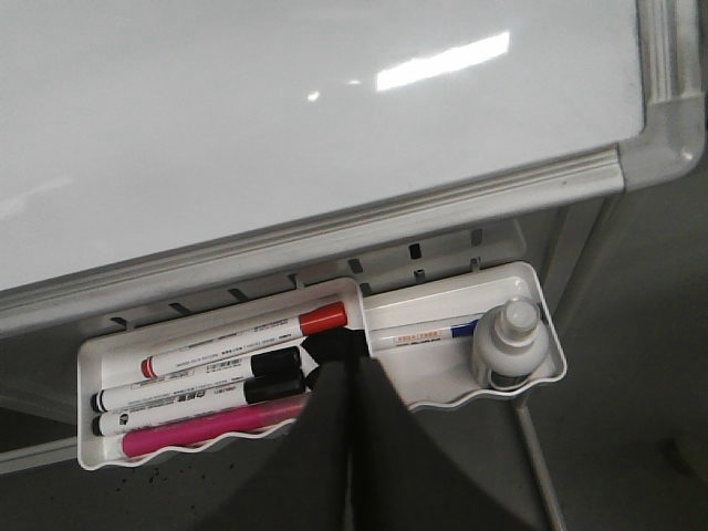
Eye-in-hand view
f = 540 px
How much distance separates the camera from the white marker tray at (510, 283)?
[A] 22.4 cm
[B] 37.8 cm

B

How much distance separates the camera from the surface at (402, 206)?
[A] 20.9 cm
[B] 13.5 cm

A

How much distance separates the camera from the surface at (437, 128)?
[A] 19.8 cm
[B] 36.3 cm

A

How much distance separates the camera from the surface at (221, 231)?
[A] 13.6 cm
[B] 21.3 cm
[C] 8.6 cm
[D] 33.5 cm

B

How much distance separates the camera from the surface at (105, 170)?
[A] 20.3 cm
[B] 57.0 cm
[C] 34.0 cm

A

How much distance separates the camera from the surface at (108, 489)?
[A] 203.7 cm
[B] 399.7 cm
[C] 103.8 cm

C

